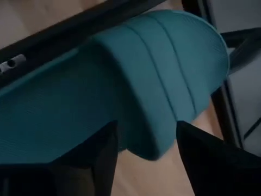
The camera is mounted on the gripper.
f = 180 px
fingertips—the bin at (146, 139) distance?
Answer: About 1.5cm straight-line.
